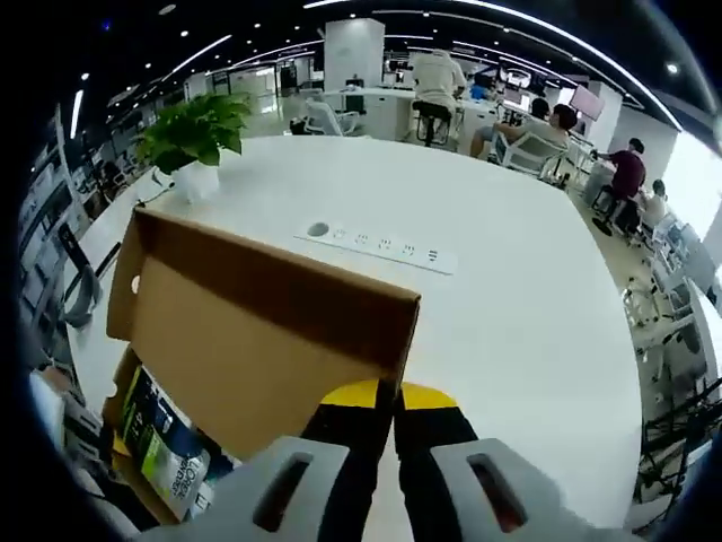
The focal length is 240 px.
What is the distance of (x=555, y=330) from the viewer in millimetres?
303

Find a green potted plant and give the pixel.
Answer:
(194, 136)

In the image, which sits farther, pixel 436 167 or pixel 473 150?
pixel 473 150

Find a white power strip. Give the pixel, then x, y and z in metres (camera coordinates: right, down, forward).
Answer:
[378,245], at (-0.002, -0.052, 0.409)

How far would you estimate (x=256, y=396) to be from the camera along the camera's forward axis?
0.119m

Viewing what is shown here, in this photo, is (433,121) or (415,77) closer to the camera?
(415,77)

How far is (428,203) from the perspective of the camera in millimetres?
508

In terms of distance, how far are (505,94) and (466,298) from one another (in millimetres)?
3242

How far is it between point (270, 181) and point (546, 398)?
760mm

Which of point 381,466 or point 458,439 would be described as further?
point 381,466

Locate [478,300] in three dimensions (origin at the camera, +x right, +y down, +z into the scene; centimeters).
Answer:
(15.0, 3.8, 33.9)

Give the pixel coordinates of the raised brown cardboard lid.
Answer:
(260, 328)

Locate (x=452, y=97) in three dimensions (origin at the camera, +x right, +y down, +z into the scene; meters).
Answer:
(0.739, -1.803, 1.828)

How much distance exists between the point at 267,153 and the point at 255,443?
0.917 m

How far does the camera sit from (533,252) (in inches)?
16.69

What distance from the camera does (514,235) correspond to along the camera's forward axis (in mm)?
456

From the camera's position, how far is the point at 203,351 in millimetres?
131

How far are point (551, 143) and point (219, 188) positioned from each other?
2.220m

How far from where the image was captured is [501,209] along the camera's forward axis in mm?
523

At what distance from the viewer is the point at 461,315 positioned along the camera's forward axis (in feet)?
1.053
